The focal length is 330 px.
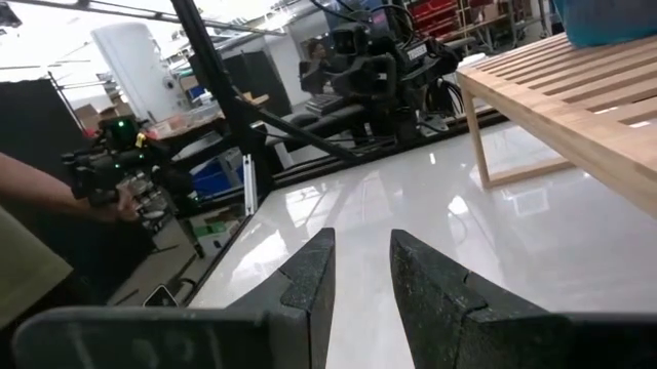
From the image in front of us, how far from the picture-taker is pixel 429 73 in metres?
0.76

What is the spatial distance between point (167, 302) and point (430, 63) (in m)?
0.72

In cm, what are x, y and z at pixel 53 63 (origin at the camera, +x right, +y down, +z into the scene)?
(-305.8, -135.6, 361.6)

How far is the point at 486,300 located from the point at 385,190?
1.783 ft

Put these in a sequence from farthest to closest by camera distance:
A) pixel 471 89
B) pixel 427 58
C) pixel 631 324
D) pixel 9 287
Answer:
pixel 427 58, pixel 9 287, pixel 471 89, pixel 631 324

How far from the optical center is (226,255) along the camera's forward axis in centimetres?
59.4

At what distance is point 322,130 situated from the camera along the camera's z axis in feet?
4.10

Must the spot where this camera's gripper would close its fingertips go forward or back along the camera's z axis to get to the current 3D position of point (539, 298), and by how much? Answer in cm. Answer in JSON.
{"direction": "forward", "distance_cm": 16.6}

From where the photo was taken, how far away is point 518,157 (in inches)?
20.00

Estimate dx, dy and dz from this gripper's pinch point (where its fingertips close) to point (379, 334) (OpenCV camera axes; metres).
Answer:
(0.032, 0.116, 0.193)

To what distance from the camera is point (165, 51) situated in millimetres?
4452

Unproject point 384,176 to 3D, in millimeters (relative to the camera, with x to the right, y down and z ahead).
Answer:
(104, -19, 667)

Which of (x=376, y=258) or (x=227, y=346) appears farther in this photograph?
(x=376, y=258)

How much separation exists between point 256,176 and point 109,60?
166.99 inches

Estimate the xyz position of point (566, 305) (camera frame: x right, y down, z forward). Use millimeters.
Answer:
(185, 95, 260)

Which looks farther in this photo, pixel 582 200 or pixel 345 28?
pixel 345 28

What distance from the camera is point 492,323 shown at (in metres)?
0.05

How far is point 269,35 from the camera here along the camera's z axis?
4909 mm

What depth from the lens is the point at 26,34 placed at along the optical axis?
3.46 meters

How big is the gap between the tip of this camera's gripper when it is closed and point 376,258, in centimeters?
31.7

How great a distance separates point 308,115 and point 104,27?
4049mm

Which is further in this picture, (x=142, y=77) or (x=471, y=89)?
(x=142, y=77)

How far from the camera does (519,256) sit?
325mm

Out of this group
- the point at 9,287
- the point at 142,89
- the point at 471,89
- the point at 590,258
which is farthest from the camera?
the point at 142,89

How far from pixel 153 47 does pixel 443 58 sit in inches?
183.19

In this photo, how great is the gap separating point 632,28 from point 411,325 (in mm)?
342

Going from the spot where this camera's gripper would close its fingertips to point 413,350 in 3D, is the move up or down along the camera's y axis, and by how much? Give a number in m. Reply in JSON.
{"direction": "down", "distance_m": 0.023}
